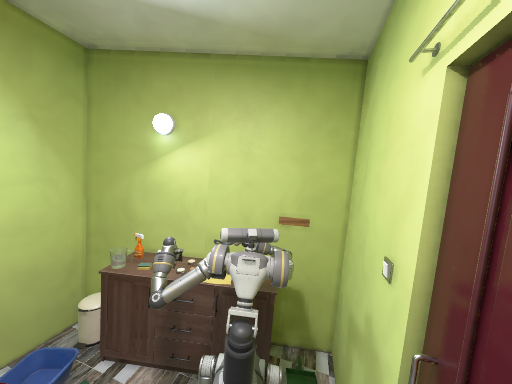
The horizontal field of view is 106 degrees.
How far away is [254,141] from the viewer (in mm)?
1767

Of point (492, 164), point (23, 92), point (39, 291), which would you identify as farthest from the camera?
point (39, 291)

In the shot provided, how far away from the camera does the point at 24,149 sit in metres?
1.488

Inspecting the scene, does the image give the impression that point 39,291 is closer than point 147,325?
No

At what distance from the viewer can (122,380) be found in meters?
1.483

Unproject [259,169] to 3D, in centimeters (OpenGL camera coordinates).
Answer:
(3.2, 20.7, -178.3)

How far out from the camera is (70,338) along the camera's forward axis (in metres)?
1.798

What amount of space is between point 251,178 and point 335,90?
1.060m

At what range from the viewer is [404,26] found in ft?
3.044

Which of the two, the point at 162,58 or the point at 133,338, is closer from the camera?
the point at 133,338

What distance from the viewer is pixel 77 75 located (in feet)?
5.776

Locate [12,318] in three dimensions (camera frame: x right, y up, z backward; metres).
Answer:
(-1.911, -0.993, -1.518)

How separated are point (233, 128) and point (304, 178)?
794 millimetres

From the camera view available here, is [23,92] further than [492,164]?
Yes

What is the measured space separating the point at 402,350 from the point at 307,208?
1.191 metres

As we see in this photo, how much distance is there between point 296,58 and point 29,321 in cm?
317.7

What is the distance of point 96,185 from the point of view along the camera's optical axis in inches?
75.39

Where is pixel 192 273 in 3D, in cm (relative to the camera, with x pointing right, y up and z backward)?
(-34.4, -44.2, -104.8)

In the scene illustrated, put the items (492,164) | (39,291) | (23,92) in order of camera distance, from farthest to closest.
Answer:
(39,291) > (23,92) > (492,164)

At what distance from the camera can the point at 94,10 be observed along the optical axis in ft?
4.446

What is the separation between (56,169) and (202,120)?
133.1 centimetres

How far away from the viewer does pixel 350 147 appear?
170.9 centimetres

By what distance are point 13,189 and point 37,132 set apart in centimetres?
47.2
